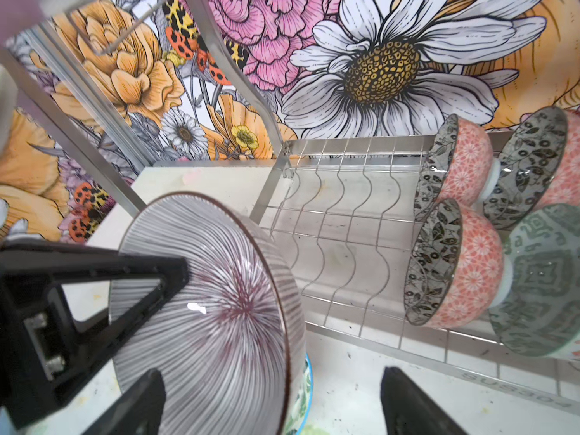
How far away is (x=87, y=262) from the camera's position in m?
0.112

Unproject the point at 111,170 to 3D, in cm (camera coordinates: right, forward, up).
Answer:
(-14.0, 19.7, 3.4)

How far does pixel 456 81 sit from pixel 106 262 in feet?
1.484

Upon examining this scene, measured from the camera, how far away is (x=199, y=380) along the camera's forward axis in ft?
0.455

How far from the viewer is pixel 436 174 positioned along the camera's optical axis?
37.2cm

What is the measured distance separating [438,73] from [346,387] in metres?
0.395

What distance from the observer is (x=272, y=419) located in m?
0.108

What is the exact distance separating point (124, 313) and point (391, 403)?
131mm

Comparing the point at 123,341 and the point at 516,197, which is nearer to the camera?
the point at 123,341

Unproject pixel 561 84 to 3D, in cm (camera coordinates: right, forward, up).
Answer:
(32.9, 35.3, 15.1)

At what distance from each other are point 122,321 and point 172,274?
33 mm

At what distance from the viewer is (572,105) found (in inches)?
14.45

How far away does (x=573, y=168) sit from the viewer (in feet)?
0.778

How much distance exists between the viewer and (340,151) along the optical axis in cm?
45.6

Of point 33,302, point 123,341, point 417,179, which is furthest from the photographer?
point 417,179

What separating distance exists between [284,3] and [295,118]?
0.164 m

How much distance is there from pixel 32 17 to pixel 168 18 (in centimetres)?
41.9

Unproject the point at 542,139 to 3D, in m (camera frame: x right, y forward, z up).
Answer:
(0.273, 0.309, 0.079)

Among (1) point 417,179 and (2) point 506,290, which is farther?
(1) point 417,179

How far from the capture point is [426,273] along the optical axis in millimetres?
302

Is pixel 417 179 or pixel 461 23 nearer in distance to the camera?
pixel 461 23

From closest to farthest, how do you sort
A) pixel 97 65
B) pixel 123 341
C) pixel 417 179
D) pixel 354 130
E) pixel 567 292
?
pixel 123 341, pixel 567 292, pixel 417 179, pixel 354 130, pixel 97 65

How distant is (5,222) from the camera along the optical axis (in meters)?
0.483
